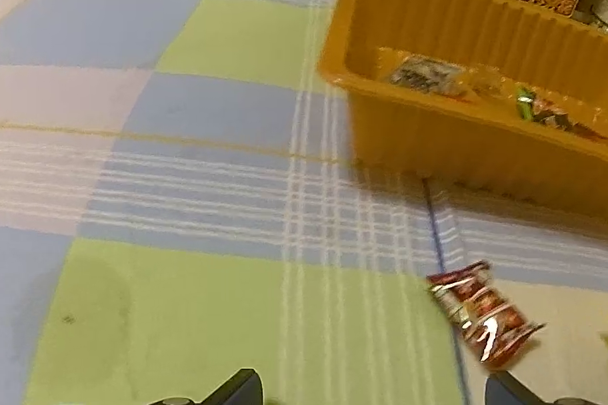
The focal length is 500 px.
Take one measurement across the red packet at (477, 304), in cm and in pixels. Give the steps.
Actual span ≈ 4.9 cm
Edge pixels: (448, 271), (519, 350)
Apparent span = √((519 − 448)² + (350 − 271)²) = 106 px
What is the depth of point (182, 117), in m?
0.267
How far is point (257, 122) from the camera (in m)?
0.280
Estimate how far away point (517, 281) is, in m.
0.247
